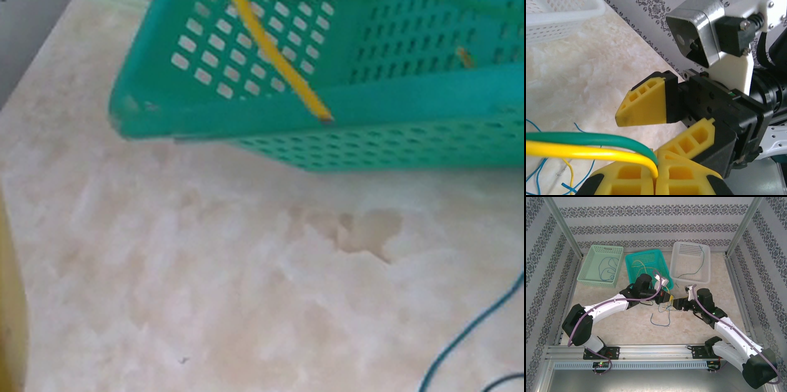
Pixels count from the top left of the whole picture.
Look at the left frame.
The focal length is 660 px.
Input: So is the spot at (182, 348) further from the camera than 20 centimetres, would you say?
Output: Yes
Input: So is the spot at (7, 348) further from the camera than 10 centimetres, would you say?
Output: No
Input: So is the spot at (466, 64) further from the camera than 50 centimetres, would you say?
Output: No
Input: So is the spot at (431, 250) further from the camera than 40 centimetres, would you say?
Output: No
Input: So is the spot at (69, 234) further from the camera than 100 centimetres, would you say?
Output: No
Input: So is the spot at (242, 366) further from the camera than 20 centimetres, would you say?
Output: Yes
